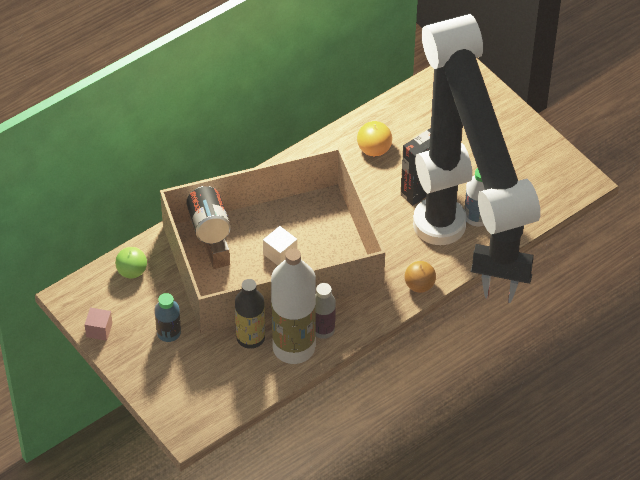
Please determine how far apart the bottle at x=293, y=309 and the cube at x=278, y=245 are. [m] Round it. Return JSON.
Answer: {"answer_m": 0.3}
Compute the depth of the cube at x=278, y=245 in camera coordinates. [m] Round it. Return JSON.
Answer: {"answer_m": 4.5}
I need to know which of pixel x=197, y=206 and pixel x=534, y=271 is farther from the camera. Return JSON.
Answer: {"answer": "pixel x=534, y=271"}
